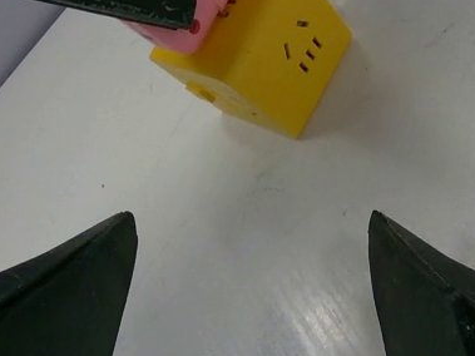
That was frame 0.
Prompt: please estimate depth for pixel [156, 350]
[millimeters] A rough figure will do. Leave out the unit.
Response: 242

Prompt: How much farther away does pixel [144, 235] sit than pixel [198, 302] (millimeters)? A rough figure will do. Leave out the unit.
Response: 40

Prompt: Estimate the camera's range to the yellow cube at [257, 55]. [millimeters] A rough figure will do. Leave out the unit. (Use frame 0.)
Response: 198

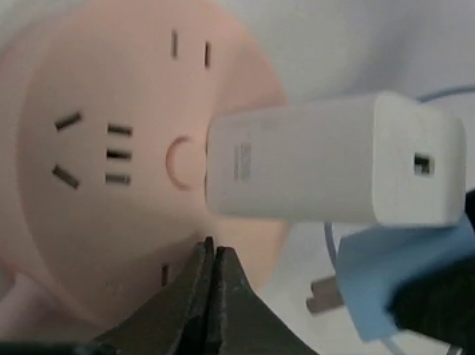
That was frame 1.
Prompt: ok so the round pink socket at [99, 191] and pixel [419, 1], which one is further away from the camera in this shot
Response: pixel [419, 1]

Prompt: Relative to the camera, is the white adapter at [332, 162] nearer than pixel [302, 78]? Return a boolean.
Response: True

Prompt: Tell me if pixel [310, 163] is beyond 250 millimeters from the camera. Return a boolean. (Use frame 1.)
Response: False

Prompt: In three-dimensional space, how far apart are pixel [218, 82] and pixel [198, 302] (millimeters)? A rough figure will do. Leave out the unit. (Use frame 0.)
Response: 106

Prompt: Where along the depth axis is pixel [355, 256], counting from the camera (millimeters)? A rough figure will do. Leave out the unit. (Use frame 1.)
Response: 162

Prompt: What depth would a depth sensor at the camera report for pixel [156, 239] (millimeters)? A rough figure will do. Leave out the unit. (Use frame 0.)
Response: 269

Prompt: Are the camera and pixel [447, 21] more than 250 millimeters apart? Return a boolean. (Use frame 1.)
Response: True

